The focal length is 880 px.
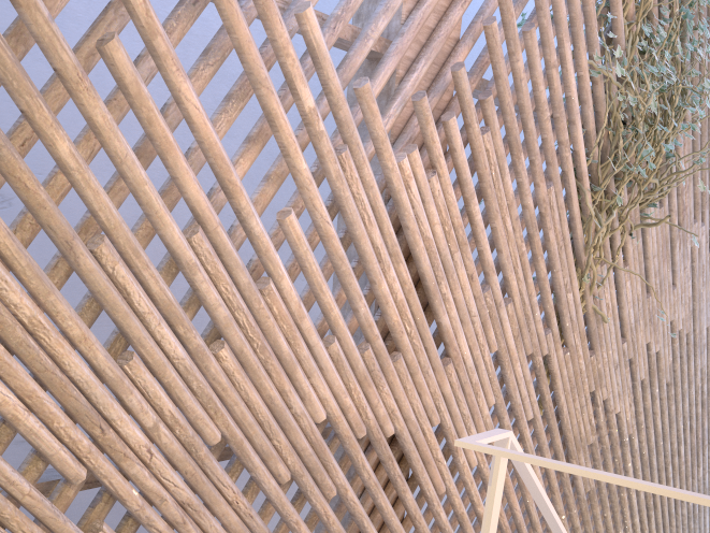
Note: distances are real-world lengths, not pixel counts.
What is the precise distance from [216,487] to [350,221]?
601mm

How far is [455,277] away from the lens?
7.51 ft

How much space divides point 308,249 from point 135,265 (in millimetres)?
429

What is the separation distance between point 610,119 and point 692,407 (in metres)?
2.06

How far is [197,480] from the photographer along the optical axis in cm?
157

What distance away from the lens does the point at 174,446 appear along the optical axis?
1514mm

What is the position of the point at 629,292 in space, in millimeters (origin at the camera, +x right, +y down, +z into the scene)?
(969, 100, 3368)

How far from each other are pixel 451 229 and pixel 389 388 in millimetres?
395

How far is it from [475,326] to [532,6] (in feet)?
10.3

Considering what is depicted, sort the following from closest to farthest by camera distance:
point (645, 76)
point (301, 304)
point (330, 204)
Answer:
point (301, 304)
point (330, 204)
point (645, 76)

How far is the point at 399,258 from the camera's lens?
6.79 ft

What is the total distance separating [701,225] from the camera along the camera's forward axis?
3.99 m

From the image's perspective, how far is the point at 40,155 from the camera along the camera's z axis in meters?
3.14

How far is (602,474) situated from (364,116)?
1.09 m

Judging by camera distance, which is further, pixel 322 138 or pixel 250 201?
pixel 322 138

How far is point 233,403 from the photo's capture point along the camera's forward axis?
5.39 feet

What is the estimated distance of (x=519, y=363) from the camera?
8.73ft

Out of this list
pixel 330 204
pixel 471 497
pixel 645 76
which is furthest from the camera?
pixel 645 76

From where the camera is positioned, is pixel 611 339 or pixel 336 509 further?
pixel 611 339

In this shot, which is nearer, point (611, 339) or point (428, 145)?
point (428, 145)

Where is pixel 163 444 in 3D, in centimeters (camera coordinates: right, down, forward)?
(-32, 28, 150)

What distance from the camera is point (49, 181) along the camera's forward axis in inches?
54.9

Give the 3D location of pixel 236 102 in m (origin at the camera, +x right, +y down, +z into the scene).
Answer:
(-0.20, -0.26, 1.71)
